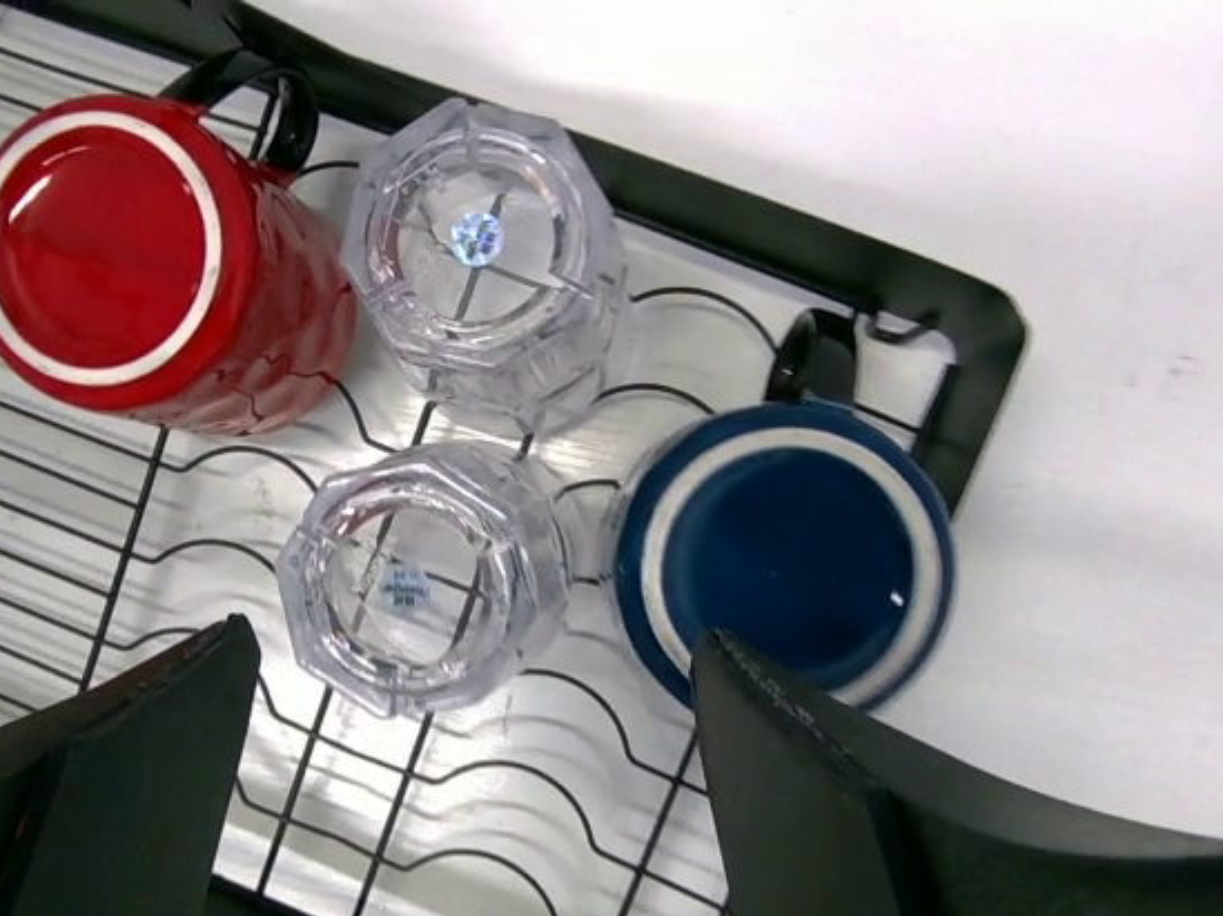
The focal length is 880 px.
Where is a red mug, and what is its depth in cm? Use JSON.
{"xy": [132, 257], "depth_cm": 22.3}
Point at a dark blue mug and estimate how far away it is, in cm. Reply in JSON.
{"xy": [787, 547], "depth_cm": 21.2}
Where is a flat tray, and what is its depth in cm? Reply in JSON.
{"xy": [845, 268], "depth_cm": 26.9}
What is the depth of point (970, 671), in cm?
31.2
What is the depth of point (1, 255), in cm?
22.6
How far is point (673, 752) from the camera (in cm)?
30.7
